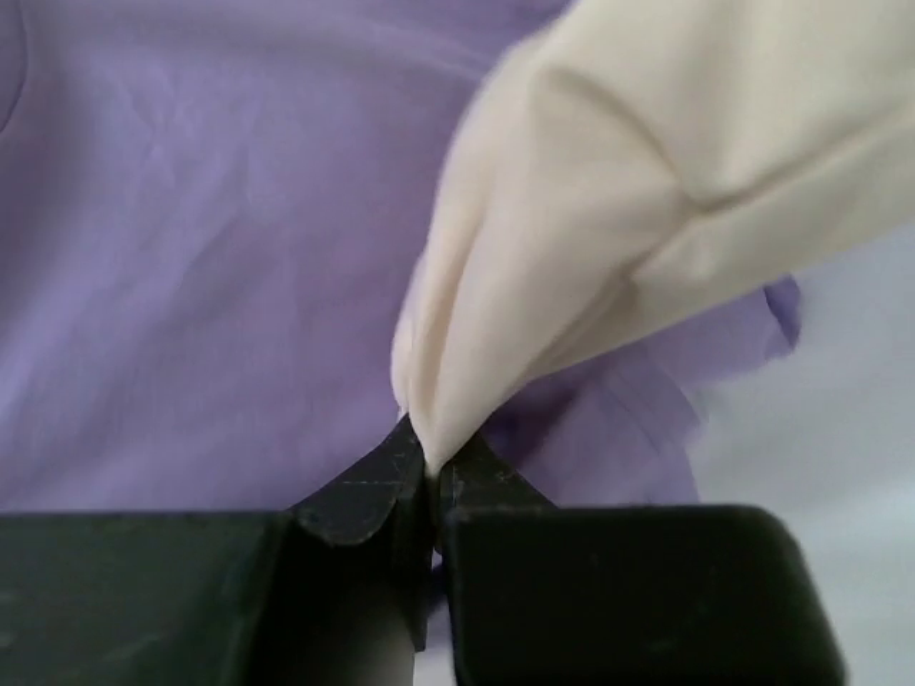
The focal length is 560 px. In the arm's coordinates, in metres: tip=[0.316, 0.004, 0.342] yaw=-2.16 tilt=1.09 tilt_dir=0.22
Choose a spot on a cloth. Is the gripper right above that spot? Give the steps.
Cloth: pixel (220, 165)
Going straight down, the gripper lands at: (892, 300)
Gap right in the picture ≈ -0.098 m
Gap up in the picture ≈ 0.069 m
Picture right, in the arm's axes = (cos(yaw), sin(yaw)) = (cos(-2.16), sin(-2.16)) = (-0.556, -0.831)
Picture up, in the arm's axes = (-sin(yaw), cos(yaw)) = (0.831, -0.556)
Move = gap right × picture right + gap up × picture up = -0.098 × (-0.556, -0.831) + 0.069 × (0.831, -0.556) = (0.112, 0.043) m
Target = tip + move = (0.316, 0.004) + (0.112, 0.043) = (0.428, 0.047) m
Distance to move = √(0.112² + 0.043²) = 0.120 m
Lined up (within 0.02 m)? 0.120 ≥ 0.02, so no
